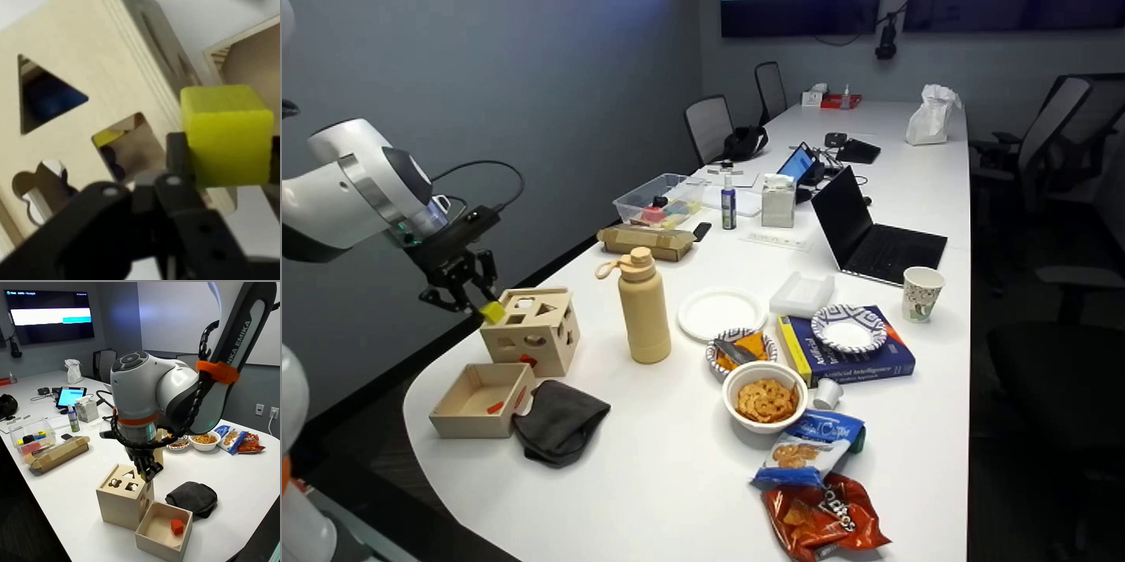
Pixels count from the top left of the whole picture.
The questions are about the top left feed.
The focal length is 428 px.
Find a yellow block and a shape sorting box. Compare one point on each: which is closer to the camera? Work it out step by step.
Yellow block: pixel (230, 144), depth ~ 15.6 cm
Shape sorting box: pixel (78, 31), depth ~ 23.7 cm
Comparison: 15.6 < 23.7
Closer: yellow block
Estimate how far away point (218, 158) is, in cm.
15.8
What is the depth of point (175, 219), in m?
0.101
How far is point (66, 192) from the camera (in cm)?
33.9
